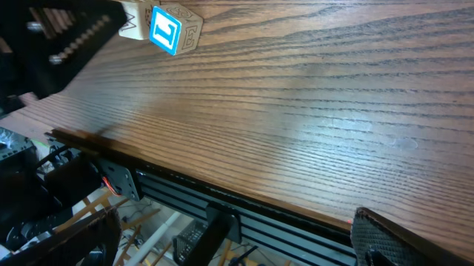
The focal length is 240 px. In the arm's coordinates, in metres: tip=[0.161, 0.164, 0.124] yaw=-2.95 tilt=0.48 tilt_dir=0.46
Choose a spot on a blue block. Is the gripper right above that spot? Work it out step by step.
Blue block: pixel (167, 29)
Where the gripper would land: (310, 97)
Gap right in the image ≈ -0.118 m
Gap up in the image ≈ 0.047 m
Image right, in the arm's axes = (cos(yaw), sin(yaw)) = (cos(-2.95), sin(-2.95)) = (-0.982, -0.190)
Image up, in the arm's axes = (-sin(yaw), cos(yaw)) = (0.190, -0.982)
Move = gap right * image right + gap up * image up = -0.118 * (-0.982, -0.190) + 0.047 * (0.190, -0.982) = (0.125, -0.024) m
Target = tip + move = (0.161, 0.164) + (0.125, -0.024) = (0.286, 0.140) m
Length of the move = sqrt(0.125^2 + (-0.024)^2) = 0.127 m
Lined up (within 0.02 m)? 0.127 >= 0.02, so no
